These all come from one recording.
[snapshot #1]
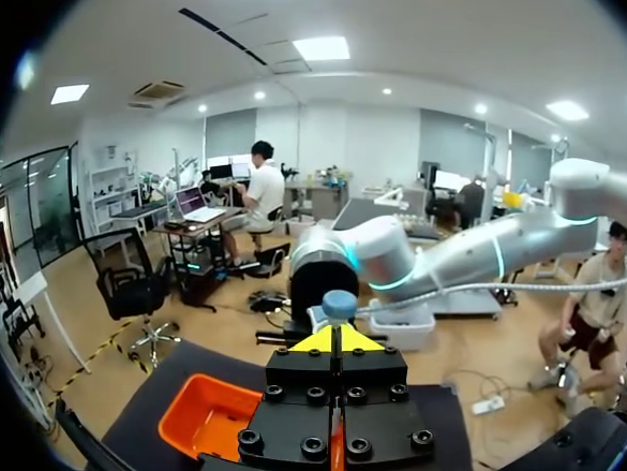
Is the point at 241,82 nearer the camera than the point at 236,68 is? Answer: no
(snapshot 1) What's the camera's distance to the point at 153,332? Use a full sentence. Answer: Measured from the camera, the point at 153,332 is 1.24 m away.
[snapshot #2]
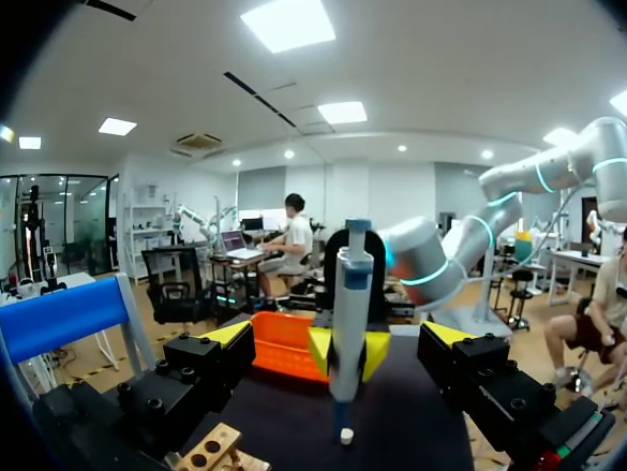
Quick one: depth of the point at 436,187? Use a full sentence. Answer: The distance from the camera to the point at 436,187 comes out to 4.65 m.
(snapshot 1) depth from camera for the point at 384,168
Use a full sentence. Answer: The camera depth at the point at 384,168 is 4.55 m.
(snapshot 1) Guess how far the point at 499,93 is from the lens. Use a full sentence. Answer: The distance between the lens and the point at 499,93 is 2.07 m.
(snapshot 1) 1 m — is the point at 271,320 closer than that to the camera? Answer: no
